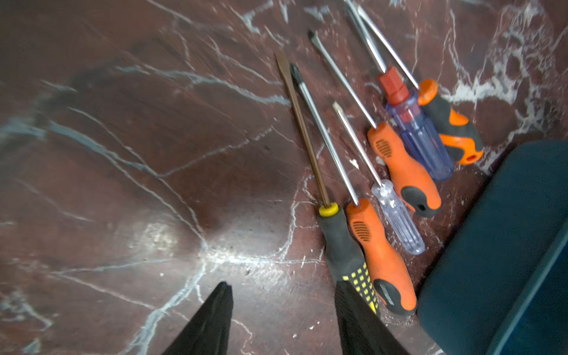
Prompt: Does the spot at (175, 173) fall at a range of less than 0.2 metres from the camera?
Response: Yes

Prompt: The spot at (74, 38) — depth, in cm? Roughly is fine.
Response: Approximately 9 centimetres

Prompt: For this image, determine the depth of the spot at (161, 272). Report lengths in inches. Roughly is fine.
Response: Approximately 5 inches

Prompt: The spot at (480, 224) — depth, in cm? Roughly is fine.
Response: Approximately 19 centimetres

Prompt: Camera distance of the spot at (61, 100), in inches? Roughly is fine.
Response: Approximately 4 inches

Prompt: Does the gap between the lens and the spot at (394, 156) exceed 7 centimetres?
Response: Yes

